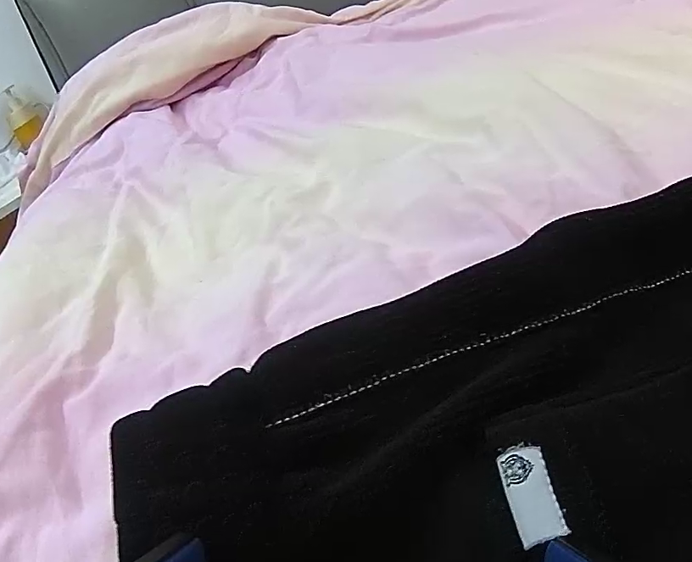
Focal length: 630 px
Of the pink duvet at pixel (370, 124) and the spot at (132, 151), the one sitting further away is the spot at (132, 151).
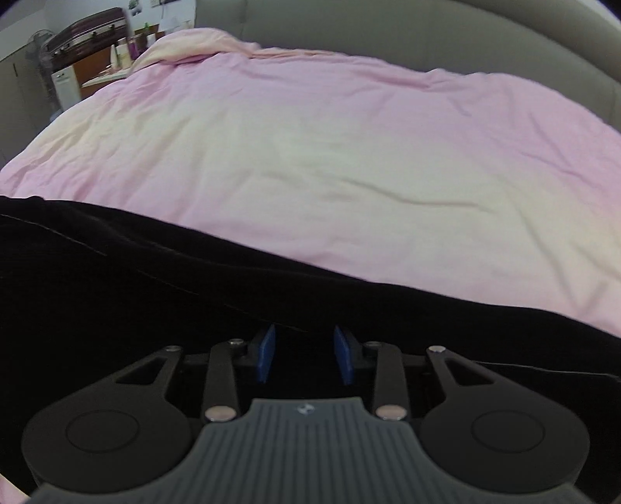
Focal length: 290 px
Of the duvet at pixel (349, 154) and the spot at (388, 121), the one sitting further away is the spot at (388, 121).
